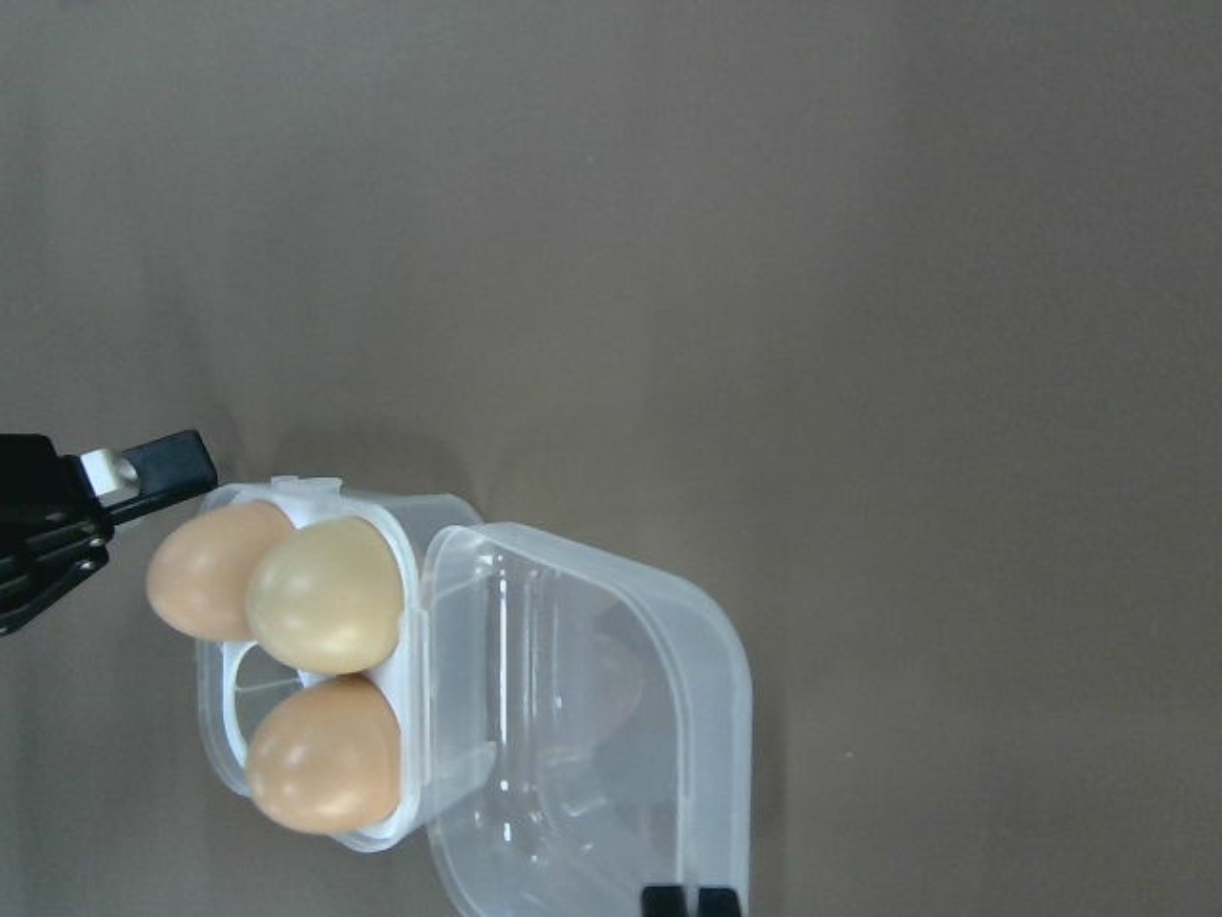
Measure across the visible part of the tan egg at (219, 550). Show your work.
Physical span ≈ 4.1 cm
Opposite edges: (187, 634), (238, 504)
Span in pixels = √((238 - 187)² + (634 - 504)²) = 140 px
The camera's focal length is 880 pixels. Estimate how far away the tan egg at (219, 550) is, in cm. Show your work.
Distance = focal length · physical span / span in pixels = 880 · 4.1 / 140 = 25.8 cm
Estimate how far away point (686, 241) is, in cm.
22.2
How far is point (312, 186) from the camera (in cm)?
30.2
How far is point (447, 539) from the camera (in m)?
0.23
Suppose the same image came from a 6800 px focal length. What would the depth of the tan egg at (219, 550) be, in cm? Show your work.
Distance = focal length · physical span / span in pixels = 6800 · 4.1 / 140 = 199.1 cm
